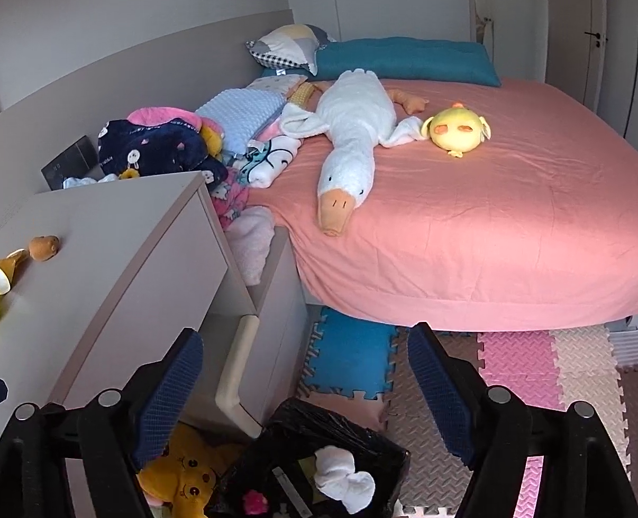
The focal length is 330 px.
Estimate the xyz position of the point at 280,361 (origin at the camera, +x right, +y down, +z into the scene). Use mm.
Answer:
(-95, 259, 791)

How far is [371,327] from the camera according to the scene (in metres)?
1.07

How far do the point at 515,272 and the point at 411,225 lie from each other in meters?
0.32

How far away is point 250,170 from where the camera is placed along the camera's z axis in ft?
2.74

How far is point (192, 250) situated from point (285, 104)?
895 millimetres

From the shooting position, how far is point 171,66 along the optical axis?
3.081 ft

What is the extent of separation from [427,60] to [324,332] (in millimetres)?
1503

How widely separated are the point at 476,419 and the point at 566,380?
109.5 cm

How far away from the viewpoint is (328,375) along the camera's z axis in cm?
97.2

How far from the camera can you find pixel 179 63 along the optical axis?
3.226 feet

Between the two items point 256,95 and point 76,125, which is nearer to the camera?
point 76,125

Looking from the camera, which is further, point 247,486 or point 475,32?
point 475,32

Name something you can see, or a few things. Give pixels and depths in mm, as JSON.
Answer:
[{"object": "white cloth", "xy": [342, 475], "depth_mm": 478}, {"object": "pink bed", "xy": [490, 219], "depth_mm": 718}, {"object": "black bag", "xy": [331, 420], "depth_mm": 655}, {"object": "pink toy", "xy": [255, 502], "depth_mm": 578}, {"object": "yellow plush", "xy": [183, 478], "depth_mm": 638}]

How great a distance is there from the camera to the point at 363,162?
2.517 feet

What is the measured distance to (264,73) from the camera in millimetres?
1688

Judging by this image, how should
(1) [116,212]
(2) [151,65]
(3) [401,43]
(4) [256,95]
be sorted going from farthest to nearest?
1. (3) [401,43]
2. (4) [256,95]
3. (2) [151,65]
4. (1) [116,212]

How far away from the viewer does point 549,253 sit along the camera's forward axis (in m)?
0.69

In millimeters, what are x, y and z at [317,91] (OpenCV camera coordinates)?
(-3, -848, 1491)
